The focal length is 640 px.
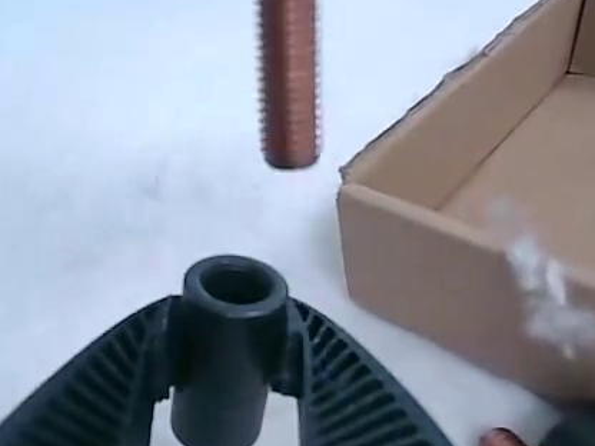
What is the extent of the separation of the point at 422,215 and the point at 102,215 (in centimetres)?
13.9

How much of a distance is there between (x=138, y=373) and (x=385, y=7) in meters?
0.322

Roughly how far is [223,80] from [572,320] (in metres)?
0.232

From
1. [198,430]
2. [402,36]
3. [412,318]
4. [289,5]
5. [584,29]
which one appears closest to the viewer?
[289,5]

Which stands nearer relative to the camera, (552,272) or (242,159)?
(552,272)

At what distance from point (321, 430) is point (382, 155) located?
100 millimetres

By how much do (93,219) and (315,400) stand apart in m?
0.165

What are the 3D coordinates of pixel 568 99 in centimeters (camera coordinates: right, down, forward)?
(10.6, -4.8, 26.3)

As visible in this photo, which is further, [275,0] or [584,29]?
[584,29]

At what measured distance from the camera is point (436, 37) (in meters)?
0.337

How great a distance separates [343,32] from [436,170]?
0.578ft

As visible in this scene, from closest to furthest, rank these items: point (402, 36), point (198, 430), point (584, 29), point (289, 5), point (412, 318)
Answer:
1. point (289, 5)
2. point (198, 430)
3. point (412, 318)
4. point (584, 29)
5. point (402, 36)

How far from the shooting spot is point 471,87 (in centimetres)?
21.0

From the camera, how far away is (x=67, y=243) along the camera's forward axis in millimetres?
230

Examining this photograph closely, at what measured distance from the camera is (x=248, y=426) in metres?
0.125

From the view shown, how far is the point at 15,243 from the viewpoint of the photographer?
0.768 feet

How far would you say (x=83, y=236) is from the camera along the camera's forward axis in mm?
233

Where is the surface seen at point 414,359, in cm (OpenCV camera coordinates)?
(3.1, 3.6, 17.1)

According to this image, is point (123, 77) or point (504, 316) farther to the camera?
point (123, 77)

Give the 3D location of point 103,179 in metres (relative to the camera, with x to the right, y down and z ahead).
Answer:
(-0.080, -0.018, 0.263)

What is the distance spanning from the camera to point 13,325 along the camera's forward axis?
0.653 feet

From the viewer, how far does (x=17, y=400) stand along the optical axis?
174mm

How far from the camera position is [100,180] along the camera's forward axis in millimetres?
263
